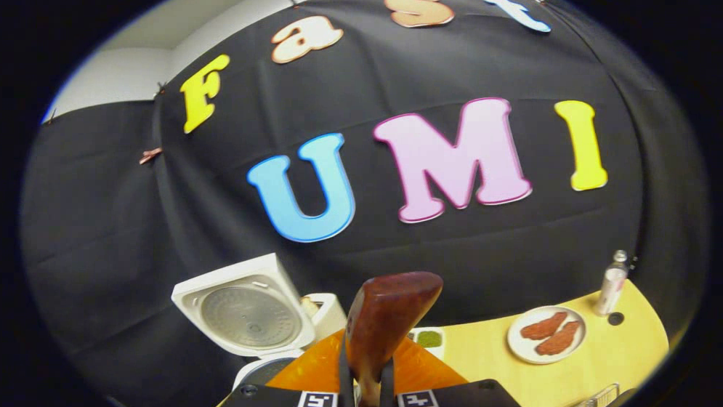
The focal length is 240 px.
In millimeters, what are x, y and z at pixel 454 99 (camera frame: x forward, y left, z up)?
(507, -232, 307)

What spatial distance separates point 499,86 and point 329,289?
0.84m

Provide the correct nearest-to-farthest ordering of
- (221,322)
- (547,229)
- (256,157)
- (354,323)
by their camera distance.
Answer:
(354,323) → (221,322) → (547,229) → (256,157)

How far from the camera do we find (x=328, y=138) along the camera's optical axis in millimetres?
593

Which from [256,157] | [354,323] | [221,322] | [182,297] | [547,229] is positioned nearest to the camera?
[354,323]

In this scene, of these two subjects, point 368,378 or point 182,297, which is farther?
point 182,297

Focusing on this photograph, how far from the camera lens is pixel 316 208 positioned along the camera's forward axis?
2.087ft

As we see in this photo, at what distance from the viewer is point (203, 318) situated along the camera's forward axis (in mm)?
308

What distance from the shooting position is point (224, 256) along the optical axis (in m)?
0.67

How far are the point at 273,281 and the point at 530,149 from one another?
672 millimetres

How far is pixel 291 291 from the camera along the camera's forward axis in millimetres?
334

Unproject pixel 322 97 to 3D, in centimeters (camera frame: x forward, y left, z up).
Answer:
(57.7, 10.7, 33.5)

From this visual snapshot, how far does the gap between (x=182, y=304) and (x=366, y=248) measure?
0.49 metres

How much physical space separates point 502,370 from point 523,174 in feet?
1.75

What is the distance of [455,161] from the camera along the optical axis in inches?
21.22

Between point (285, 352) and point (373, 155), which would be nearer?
point (285, 352)

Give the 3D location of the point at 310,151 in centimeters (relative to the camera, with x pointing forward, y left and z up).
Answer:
(60.6, 13.6, 16.1)

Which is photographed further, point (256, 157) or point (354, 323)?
point (256, 157)

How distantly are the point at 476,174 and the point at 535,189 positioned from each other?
17.9cm

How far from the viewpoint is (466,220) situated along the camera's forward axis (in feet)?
1.83

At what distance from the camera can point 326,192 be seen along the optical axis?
621 millimetres

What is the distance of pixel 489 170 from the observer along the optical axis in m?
0.52

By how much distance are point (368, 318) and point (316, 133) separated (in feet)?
1.97
